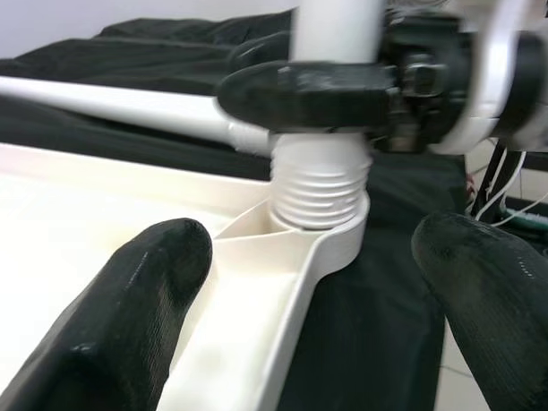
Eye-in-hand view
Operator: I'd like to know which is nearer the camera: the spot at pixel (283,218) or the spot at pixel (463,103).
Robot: The nearer one is the spot at pixel (463,103).
